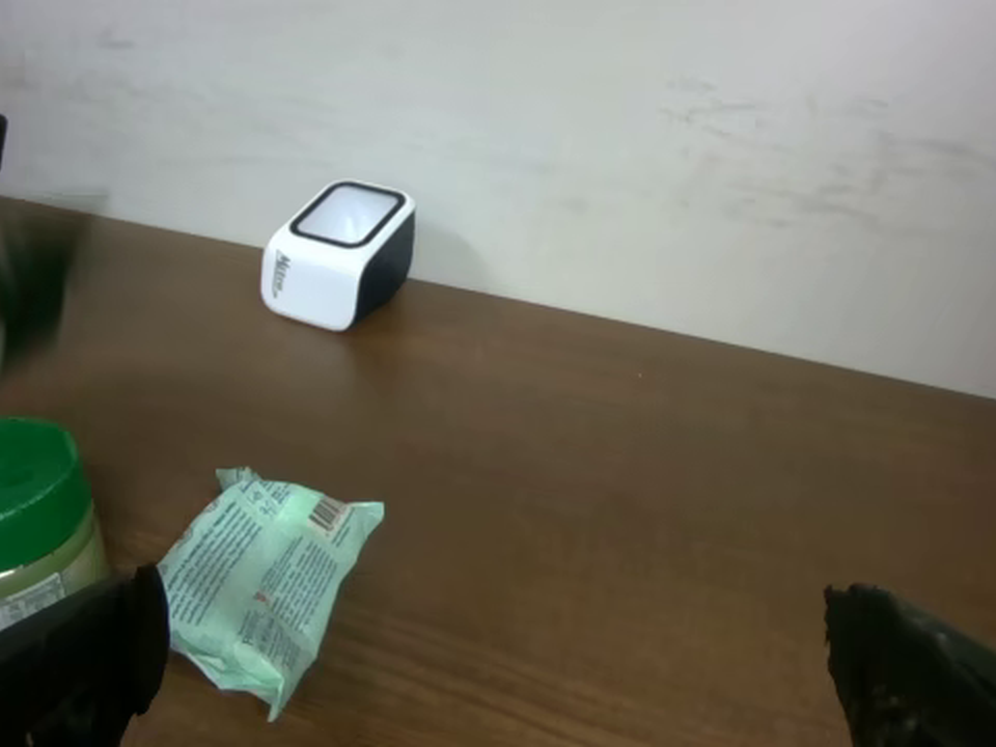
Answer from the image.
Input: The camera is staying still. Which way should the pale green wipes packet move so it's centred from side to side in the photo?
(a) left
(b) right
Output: b
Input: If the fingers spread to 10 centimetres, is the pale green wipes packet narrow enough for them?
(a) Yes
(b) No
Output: a
